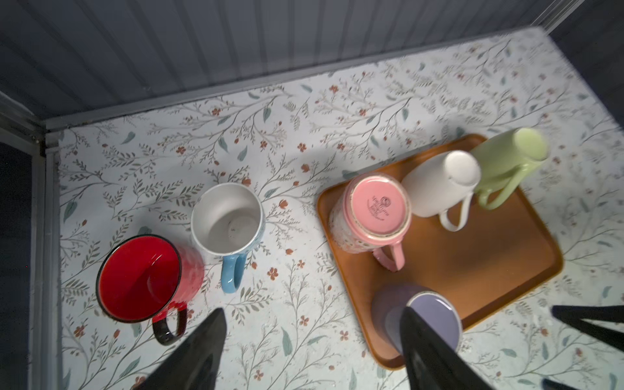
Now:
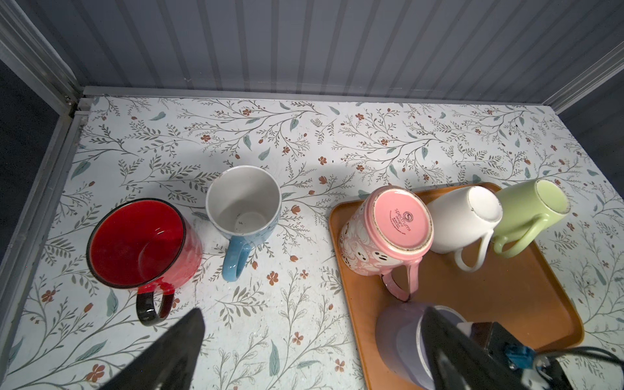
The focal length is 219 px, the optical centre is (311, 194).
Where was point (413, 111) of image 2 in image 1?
[389, 69]
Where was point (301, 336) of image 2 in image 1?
[307, 318]
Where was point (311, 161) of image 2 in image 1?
[290, 150]
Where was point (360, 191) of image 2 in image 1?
[344, 171]
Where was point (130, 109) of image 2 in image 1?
[98, 137]
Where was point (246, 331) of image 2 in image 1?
[258, 324]
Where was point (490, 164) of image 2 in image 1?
[474, 112]
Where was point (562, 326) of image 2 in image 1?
[544, 259]
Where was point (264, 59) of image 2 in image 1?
[220, 50]
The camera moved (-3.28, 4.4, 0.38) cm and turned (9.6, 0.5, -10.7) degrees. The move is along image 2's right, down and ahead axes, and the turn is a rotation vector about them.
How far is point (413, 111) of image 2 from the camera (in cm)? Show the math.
Match in image 1: (389, 69)
Lens distortion: small, but non-square pixels can throw off triangulation
Estimated depth ≈ 51.3 cm
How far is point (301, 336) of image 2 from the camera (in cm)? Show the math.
Match in image 1: (307, 318)
Lens distortion: small, but non-square pixels can throw off triangulation
Estimated depth ≈ 28.7 cm
